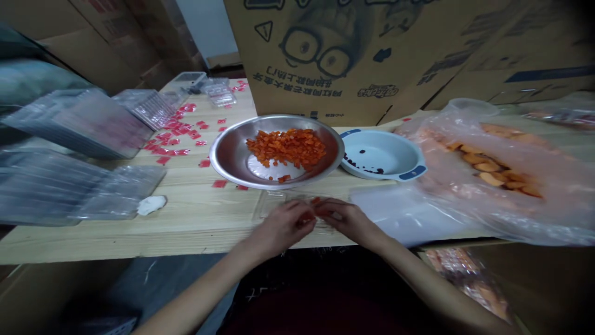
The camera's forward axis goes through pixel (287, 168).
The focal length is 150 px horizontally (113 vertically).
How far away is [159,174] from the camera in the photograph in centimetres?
46.2

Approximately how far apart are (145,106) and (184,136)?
0.208 metres

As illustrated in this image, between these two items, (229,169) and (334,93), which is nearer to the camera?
(229,169)

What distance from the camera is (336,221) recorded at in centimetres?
29.8

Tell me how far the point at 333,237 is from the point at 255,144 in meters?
0.434

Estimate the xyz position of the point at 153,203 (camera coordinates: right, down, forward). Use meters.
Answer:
(-0.363, 0.125, 0.399)

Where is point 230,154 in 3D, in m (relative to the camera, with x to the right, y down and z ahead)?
(-0.161, -0.052, 0.421)

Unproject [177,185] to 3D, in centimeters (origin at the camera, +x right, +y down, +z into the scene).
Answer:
(-34.4, 7.1, 46.0)

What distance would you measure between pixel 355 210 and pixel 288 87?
18.85 inches

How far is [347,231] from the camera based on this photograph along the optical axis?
27.4 cm

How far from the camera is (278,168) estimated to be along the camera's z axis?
479 millimetres

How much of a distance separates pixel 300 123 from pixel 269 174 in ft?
0.830

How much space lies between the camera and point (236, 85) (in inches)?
35.10

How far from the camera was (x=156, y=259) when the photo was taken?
2.991 feet

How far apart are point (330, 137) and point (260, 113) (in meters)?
0.286

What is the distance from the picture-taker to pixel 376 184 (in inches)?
16.91

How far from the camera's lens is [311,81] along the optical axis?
16.83 inches

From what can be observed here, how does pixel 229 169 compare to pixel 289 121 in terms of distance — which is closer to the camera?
pixel 229 169

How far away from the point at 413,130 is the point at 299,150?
0.347m

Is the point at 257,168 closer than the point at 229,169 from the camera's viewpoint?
No

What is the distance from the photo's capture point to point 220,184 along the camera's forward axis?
447 mm
